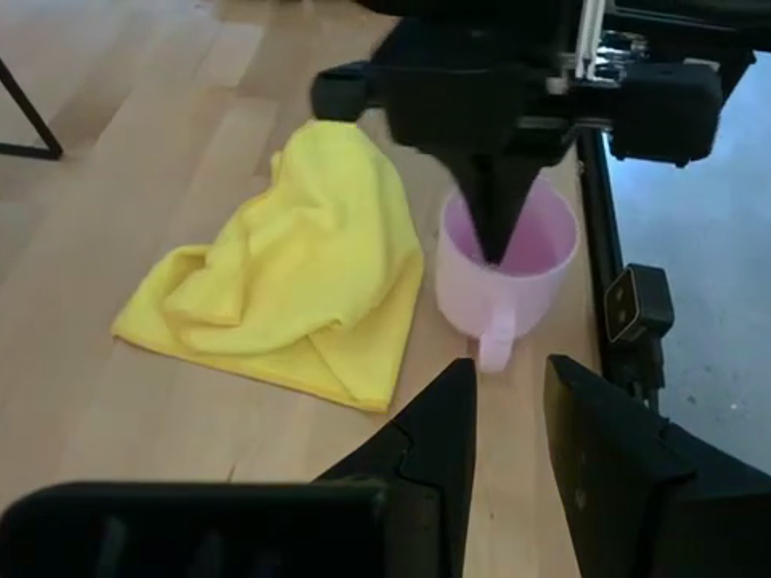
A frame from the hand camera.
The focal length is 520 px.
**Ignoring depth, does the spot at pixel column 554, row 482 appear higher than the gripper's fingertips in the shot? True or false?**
False.

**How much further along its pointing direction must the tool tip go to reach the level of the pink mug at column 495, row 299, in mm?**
I'd say 205 mm.

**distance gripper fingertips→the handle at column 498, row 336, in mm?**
Looks like 234 mm.

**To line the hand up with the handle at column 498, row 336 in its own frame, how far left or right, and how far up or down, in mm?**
It's 20 mm to the right and 88 mm down.

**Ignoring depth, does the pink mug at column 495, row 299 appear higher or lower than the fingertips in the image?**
In the image, the pink mug at column 495, row 299 appears higher than the fingertips.

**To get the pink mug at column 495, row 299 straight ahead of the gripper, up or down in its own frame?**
Move down.

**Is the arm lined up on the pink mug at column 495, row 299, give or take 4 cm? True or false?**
false

